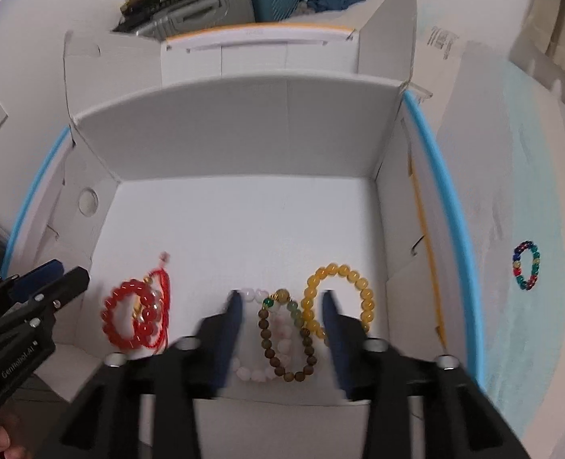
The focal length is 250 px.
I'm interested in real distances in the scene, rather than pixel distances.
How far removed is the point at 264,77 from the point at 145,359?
191 millimetres

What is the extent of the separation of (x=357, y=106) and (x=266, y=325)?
0.629 ft

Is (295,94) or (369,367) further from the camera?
(295,94)

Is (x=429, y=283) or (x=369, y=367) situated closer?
(x=369, y=367)

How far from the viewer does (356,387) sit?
0.062m

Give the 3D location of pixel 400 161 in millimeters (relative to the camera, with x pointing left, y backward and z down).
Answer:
(-94, -175, -55)

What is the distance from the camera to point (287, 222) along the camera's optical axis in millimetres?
237

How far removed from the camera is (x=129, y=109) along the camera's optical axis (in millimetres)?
182

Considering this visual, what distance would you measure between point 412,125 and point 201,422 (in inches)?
11.61

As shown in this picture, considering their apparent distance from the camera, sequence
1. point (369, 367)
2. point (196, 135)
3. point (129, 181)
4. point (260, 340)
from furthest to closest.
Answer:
point (129, 181)
point (196, 135)
point (260, 340)
point (369, 367)

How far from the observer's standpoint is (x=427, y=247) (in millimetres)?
129

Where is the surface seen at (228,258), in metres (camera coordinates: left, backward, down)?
(0.050, -0.223, 0.026)

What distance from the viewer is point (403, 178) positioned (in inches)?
6.78

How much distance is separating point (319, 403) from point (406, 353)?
0.080 meters

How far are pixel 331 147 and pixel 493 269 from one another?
0.729 ft

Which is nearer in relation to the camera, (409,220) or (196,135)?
(409,220)

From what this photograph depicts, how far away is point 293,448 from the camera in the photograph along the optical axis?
14.5 centimetres

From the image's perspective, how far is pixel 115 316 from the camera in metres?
0.201

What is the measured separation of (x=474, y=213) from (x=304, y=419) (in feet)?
0.932

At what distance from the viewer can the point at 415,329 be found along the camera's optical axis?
0.135 metres

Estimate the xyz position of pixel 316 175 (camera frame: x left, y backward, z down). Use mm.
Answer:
(-36, -257, -58)

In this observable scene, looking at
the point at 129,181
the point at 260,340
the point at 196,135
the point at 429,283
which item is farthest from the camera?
the point at 129,181

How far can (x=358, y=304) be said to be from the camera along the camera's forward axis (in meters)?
0.195
